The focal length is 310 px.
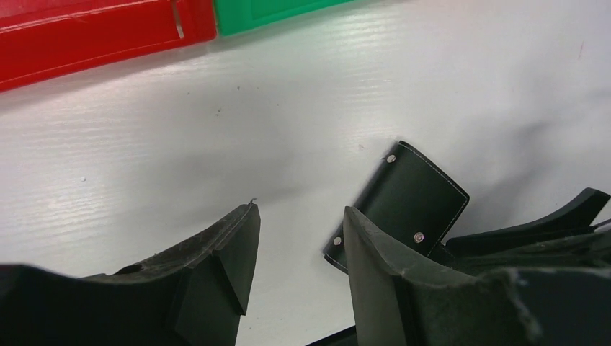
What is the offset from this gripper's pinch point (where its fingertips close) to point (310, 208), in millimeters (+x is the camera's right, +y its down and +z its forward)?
(5, 6, 74)

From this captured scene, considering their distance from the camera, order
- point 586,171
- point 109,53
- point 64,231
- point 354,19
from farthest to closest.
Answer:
point 586,171 → point 354,19 → point 64,231 → point 109,53

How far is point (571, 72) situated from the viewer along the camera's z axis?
0.298m

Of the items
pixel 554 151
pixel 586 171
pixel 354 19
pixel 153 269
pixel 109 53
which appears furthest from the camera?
pixel 586 171

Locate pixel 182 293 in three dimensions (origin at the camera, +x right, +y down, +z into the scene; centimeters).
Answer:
(-2.6, 2.4, 6.4)

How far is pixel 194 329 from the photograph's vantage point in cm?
7.1

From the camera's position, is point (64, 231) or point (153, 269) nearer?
point (153, 269)

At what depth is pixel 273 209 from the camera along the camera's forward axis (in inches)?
8.37

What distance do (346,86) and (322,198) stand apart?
0.079 metres

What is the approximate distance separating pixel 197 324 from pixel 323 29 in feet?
0.586

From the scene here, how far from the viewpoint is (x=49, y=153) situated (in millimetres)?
155

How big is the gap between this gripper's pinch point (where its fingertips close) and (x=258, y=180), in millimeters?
62

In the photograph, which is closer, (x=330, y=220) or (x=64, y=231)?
(x=64, y=231)

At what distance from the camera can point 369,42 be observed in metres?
0.209

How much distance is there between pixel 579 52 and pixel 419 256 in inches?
13.38

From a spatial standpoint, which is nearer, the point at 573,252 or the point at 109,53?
the point at 109,53

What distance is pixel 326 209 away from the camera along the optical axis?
229mm

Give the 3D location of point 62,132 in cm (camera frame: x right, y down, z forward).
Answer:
(-12.4, -2.2, 15.5)

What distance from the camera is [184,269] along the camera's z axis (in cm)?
7.2

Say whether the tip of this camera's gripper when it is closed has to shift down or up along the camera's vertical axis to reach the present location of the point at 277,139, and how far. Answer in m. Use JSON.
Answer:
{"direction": "up", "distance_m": 0.040}

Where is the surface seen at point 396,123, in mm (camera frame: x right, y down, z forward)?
(65, -40, 234)

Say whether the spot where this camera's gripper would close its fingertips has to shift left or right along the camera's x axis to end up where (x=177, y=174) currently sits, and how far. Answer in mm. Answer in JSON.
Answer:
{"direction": "left", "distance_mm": 73}

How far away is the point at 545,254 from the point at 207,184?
215 millimetres

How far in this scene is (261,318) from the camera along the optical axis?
9.10 inches

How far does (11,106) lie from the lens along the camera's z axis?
0.477 ft

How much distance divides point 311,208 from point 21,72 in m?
0.166

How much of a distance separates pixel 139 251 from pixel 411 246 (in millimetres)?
187
